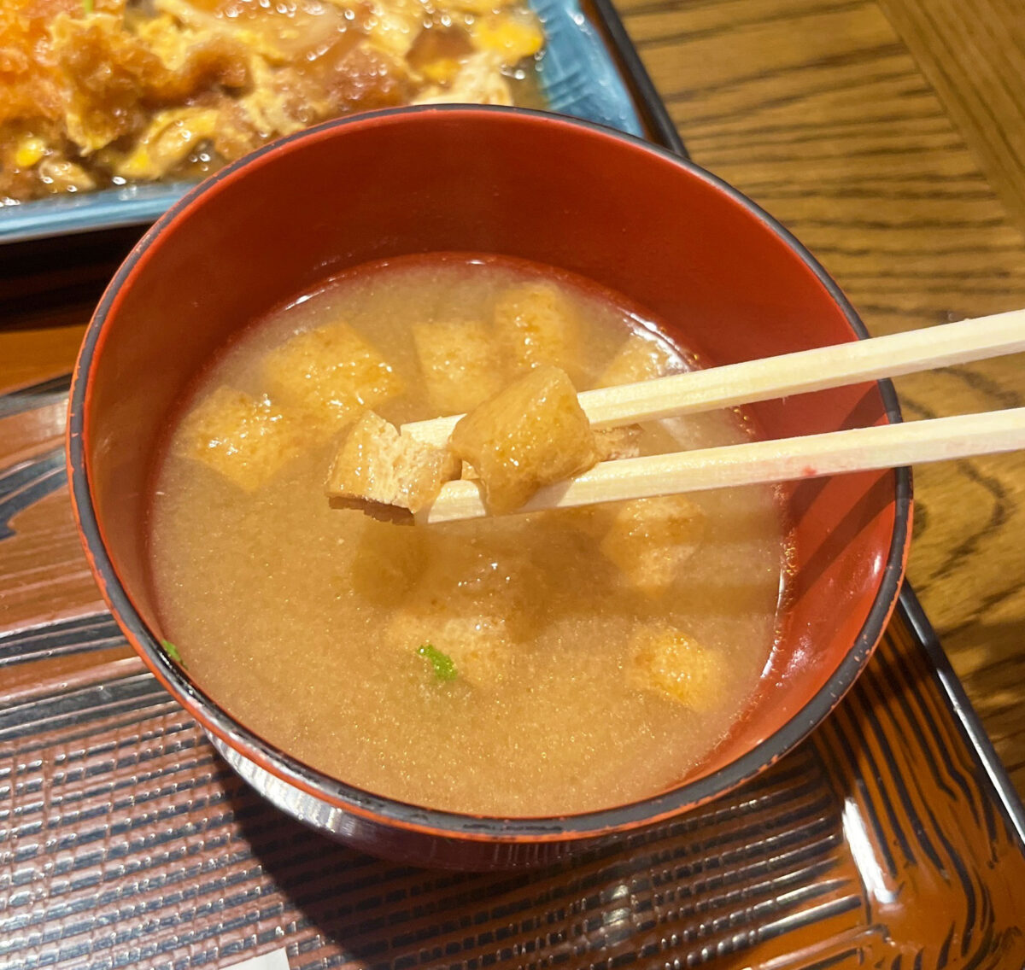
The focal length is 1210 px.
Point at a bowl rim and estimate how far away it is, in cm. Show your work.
Position in the image: (391, 805)
Edges: (84, 350), (822, 719)
Size in pixels = sqrt((822 - 84)**2 + (719 - 350)**2) = 825 px
True size ~ 9.9 cm
Distance = focal length * true size / size in pixels = 1210 * 9.9 / 825 = 14.5 cm
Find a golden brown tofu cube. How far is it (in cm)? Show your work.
Position in the image: (526, 439)
Edges: (480, 476), (576, 396)
Size in pixels = sqrt((576 - 480)**2 + (476 - 396)**2) = 125 px
True size ~ 1.7 cm
Distance = focal length * true size / size in pixels = 1210 * 1.7 / 125 = 16.5 cm
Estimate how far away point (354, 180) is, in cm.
19.3
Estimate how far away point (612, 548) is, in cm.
19.2
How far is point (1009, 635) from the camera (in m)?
0.208
